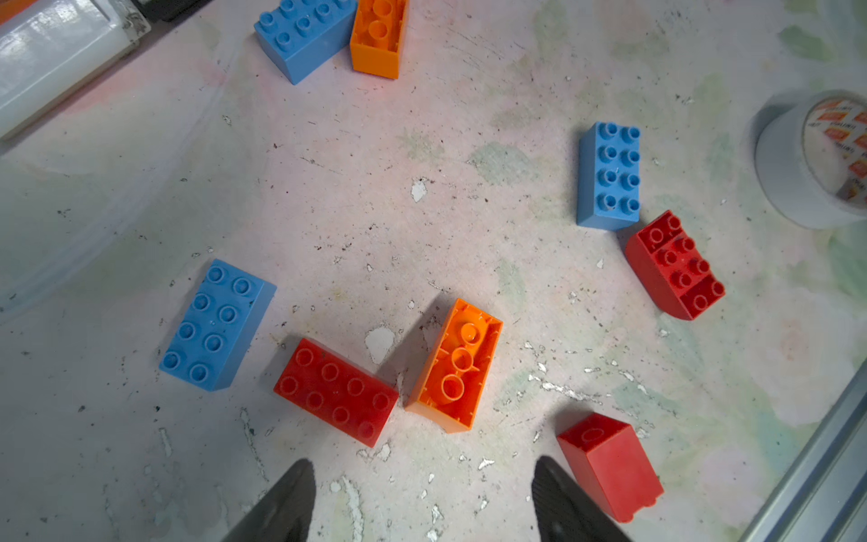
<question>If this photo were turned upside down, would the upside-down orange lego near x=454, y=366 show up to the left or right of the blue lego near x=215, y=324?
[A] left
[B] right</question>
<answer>[A] left</answer>
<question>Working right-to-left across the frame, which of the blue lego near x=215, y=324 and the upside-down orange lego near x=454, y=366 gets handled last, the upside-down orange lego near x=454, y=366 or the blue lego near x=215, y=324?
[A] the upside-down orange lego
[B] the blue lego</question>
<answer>[B] the blue lego</answer>
